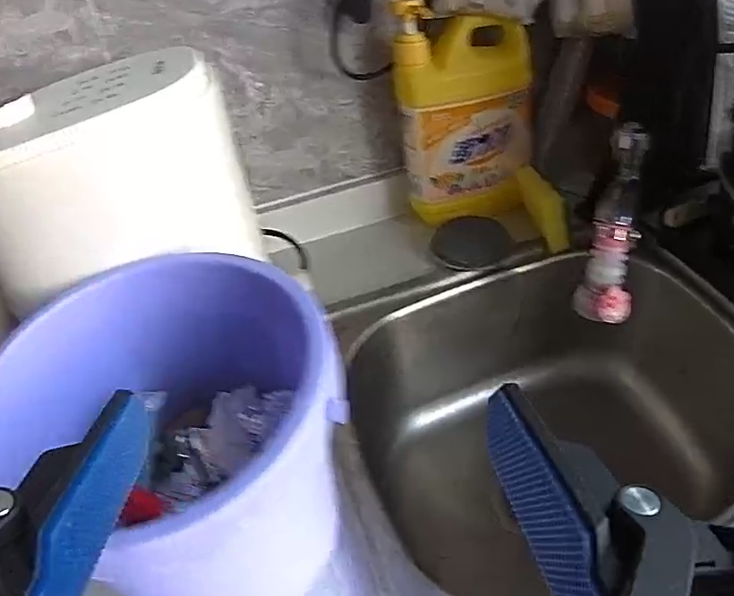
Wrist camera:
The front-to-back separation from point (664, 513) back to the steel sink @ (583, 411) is 496 millimetres.
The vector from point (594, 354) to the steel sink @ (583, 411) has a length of 68 millimetres.
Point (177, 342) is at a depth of 337 millimetres.
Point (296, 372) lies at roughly 307 millimetres from the camera.
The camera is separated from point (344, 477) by 370 millimetres.
